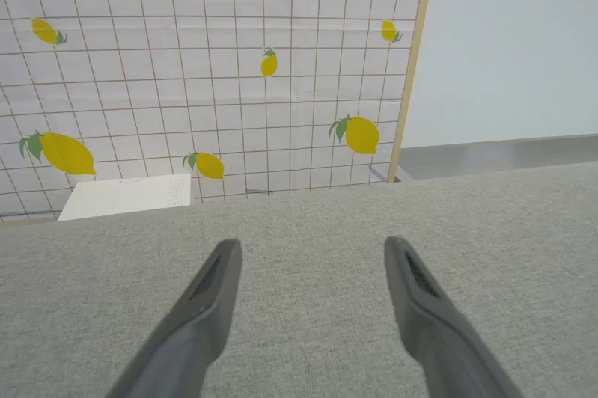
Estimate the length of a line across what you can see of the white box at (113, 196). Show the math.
Physical span: about 22.5 cm
Endpoints: (67, 202), (191, 187)
Apparent span = sqrt((191 - 67)^2 + (202 - 187)^2) = 125 px
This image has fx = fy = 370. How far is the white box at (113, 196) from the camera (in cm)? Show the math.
Depth = focal length * physical span / apparent span = 370 * 22.5 / 125 = 66.6 cm
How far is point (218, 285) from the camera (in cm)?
9.0
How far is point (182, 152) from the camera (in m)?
0.738
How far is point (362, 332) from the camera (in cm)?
17.0
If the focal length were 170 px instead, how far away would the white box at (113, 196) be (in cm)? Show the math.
Depth = focal length * physical span / apparent span = 170 * 22.5 / 125 = 30.6 cm
